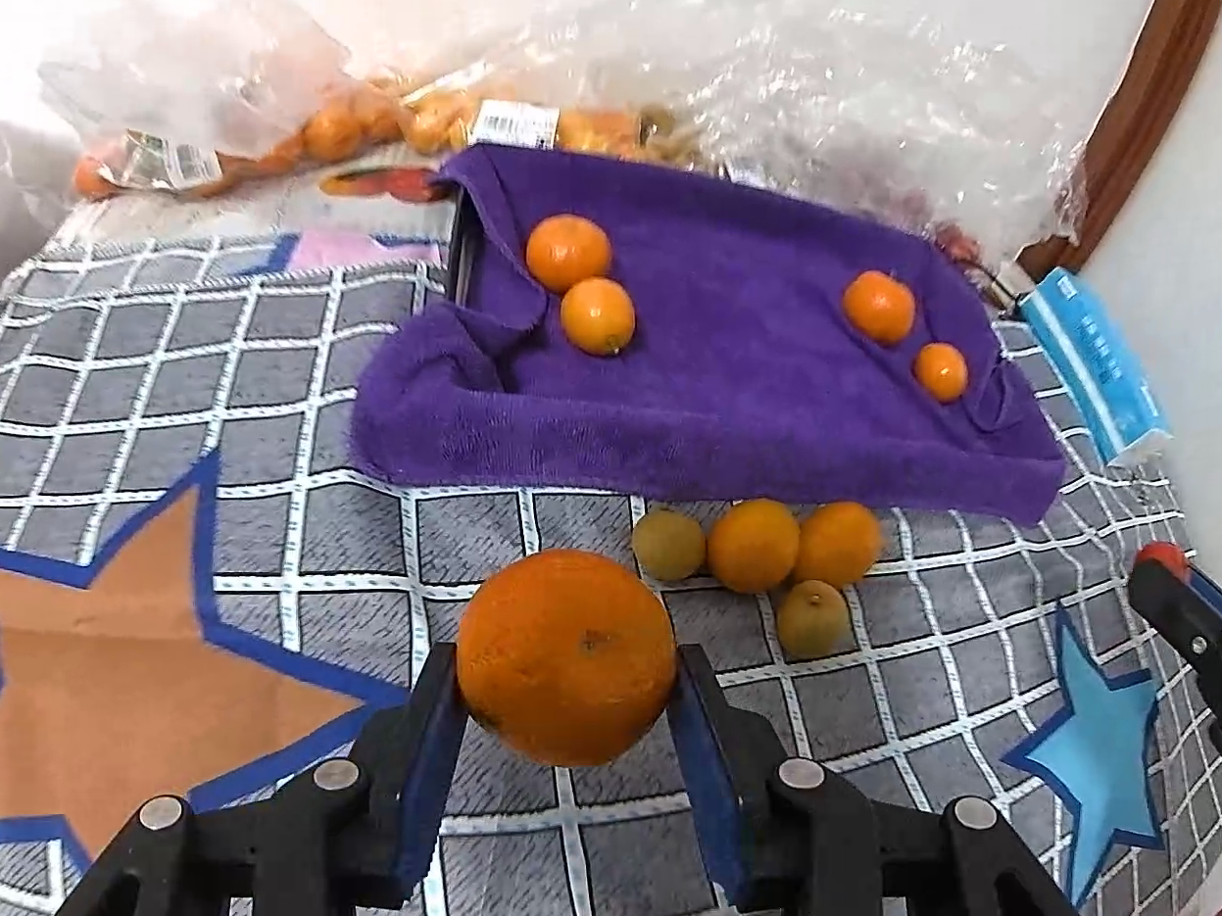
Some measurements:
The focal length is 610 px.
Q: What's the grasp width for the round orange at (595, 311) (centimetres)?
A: 3.3 cm.
